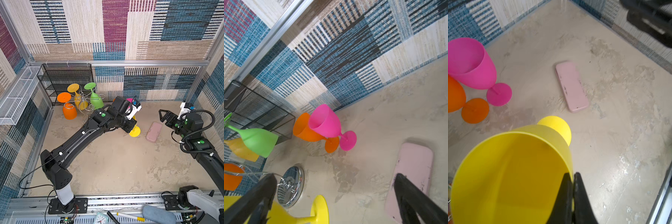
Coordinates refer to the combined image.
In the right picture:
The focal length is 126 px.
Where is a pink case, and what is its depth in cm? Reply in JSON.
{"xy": [572, 86], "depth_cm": 39.9}
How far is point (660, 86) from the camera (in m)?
0.479
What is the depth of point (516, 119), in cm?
37.8
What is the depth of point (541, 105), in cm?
40.0
